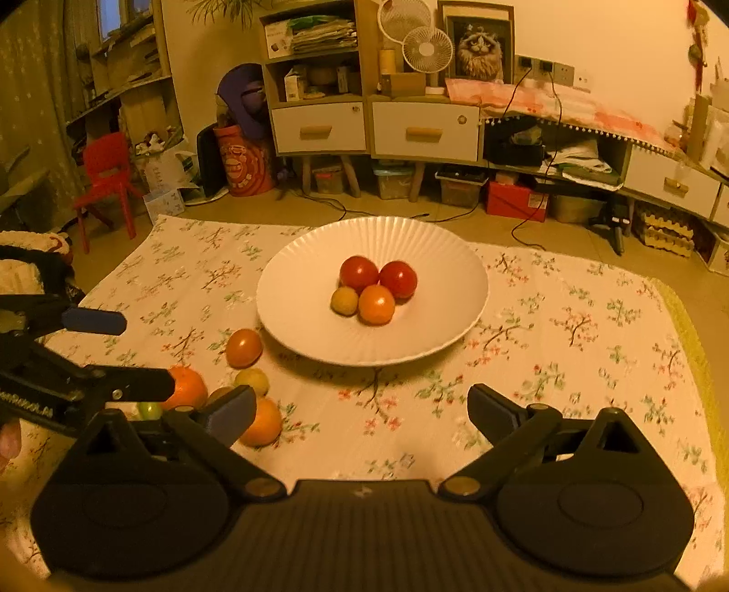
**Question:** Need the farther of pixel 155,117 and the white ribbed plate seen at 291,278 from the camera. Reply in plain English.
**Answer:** Pixel 155,117 is further away.

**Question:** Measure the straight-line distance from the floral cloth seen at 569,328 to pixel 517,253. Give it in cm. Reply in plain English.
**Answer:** ~12.3 centimetres

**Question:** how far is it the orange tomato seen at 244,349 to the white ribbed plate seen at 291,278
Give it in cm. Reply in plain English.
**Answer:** Close to 8.7 centimetres.

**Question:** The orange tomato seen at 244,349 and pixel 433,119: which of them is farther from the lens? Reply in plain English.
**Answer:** Pixel 433,119 is the farther one.

